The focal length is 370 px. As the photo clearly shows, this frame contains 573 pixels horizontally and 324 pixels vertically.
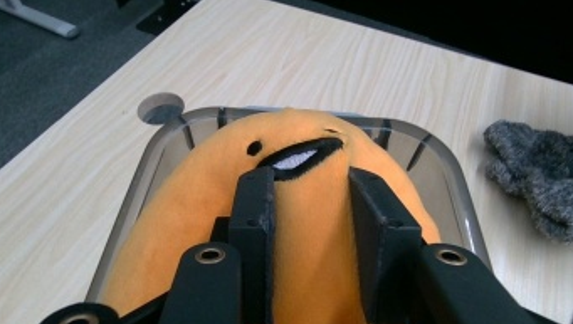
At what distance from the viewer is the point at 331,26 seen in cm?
49.4

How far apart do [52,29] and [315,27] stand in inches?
62.05

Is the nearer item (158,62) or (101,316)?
(101,316)

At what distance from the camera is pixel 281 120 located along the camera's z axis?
118mm

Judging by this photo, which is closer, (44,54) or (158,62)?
(158,62)

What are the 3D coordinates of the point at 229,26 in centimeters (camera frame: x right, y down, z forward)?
(-7.6, -18.1, 48.8)

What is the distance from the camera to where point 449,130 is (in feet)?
1.258

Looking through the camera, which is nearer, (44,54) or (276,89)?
(276,89)

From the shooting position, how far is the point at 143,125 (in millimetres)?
374

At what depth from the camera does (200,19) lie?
1.627 ft

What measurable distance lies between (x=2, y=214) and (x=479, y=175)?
432 mm

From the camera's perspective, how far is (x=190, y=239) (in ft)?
0.323

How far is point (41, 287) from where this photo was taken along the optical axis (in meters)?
0.267

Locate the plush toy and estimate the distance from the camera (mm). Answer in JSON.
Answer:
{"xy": [172, 249], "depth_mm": 96}

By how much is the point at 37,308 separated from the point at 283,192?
0.869 feet

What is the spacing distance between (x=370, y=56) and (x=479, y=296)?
429 millimetres

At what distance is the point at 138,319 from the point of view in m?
0.063

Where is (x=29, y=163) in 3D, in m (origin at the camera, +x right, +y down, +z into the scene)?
(-0.246, 0.002, 0.339)
